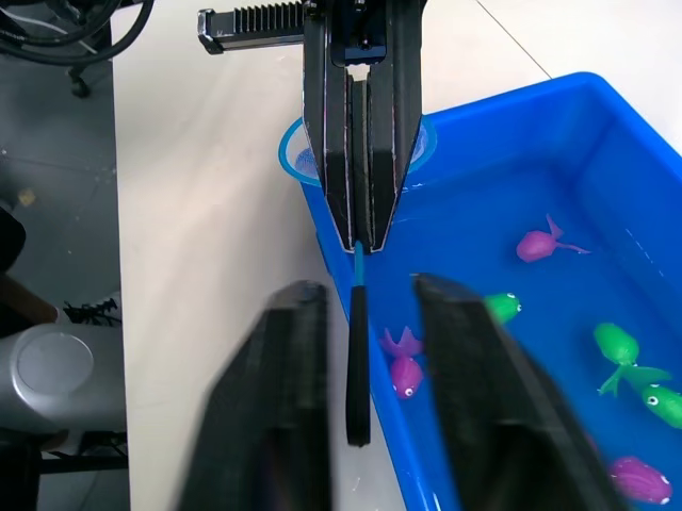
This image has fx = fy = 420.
| less depth (point (559, 121) vs point (177, 157)) | point (559, 121) |
| point (578, 265) or point (275, 325) in front | point (275, 325) |
| point (258, 96) camera range | 16 in |
| range point (578, 265) to point (258, 96) | 12 in |
| point (177, 157) to point (148, 395) straight line | 8 in |
| point (148, 395) observed depth | 11 in |
| point (678, 126) observed depth | 12 in |
